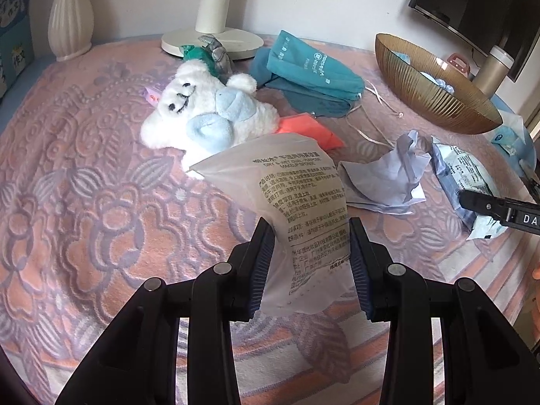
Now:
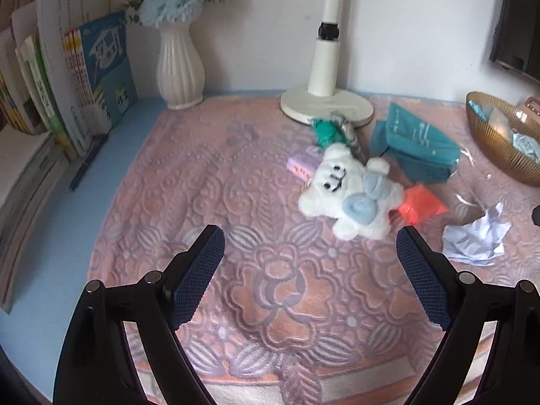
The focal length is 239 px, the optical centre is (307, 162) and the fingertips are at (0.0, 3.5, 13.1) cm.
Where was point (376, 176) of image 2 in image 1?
[234, 92]
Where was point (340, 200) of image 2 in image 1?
[185, 123]
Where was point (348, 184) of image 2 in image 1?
[196, 101]
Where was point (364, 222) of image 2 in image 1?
[215, 149]
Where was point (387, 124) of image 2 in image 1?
[271, 51]
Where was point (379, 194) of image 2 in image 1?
[236, 113]
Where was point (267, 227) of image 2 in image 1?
[111, 168]
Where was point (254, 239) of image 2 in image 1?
[96, 182]
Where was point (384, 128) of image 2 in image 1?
[267, 54]
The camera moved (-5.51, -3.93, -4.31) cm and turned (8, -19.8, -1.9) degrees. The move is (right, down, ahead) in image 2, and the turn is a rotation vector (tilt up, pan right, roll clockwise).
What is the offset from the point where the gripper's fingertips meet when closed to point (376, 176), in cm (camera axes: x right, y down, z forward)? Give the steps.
Same point in image 1: (234, 92)
Lens distortion: too large to triangulate
Estimated depth ≈ 21.1 cm
Right of the camera = (x − centre x) × depth ÷ focal length = (376 − 307) × 21.1 ÷ 239 = 6.1 cm
Down from the camera = (y − centre y) × depth ÷ focal length = (176 − 162) × 21.1 ÷ 239 = 1.2 cm
From the fingertips = (right, down, depth) − fingertips = (6.1, 1.2, 21.1) − (0.0, 3.5, 13.1) = (6.1, -2.3, 8.0) cm
Between the fingers? no
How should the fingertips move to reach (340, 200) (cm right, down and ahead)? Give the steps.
Same point in image 1: (185, 123)
Lens distortion: too large to triangulate
Estimated depth ≈ 20.3 cm
Right of the camera = (x − centre x) × depth ÷ focal length = (340 − 307) × 20.3 ÷ 239 = 2.8 cm
Down from the camera = (y − centre y) × depth ÷ focal length = (200 − 162) × 20.3 ÷ 239 = 3.2 cm
From the fingertips = (right, down, depth) − fingertips = (2.8, 3.2, 20.3) − (0.0, 3.5, 13.1) = (2.8, -0.3, 7.2) cm
Between the fingers? no
